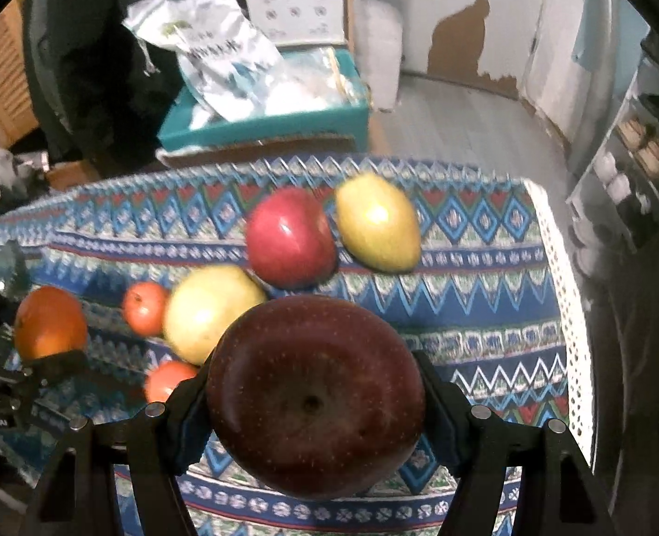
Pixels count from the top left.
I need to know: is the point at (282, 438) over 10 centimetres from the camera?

no

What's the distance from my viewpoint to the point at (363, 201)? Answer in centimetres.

about 20.1 centimetres

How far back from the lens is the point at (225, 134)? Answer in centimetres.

about 39.0 centimetres

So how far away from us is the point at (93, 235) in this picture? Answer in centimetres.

about 25.5 centimetres

